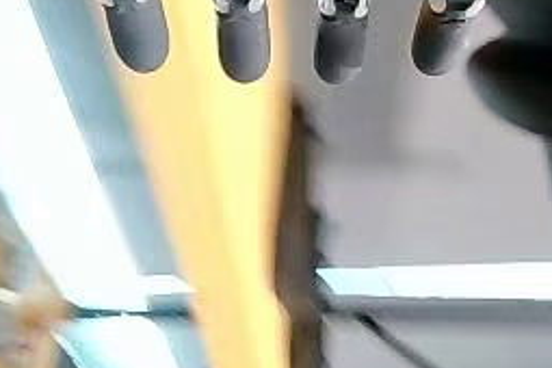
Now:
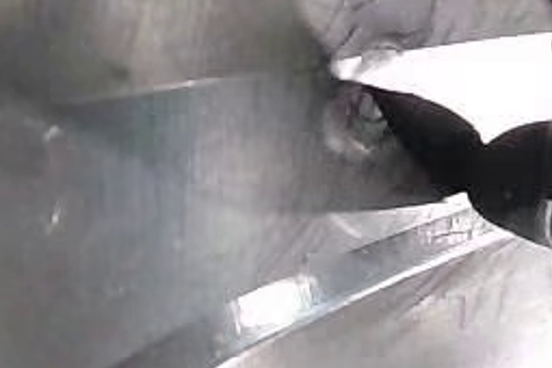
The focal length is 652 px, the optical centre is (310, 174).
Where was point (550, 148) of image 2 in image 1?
moved
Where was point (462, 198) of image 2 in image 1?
out of view
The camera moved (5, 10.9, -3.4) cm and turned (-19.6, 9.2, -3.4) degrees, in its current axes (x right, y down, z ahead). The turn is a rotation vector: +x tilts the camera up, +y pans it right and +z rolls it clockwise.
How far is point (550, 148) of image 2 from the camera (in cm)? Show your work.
In image 1: it moved, so can't triangulate
Depth ≈ 9.0 cm
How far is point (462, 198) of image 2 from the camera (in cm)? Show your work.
In image 1: out of view, so can't triangulate
Depth ≈ 12.0 cm
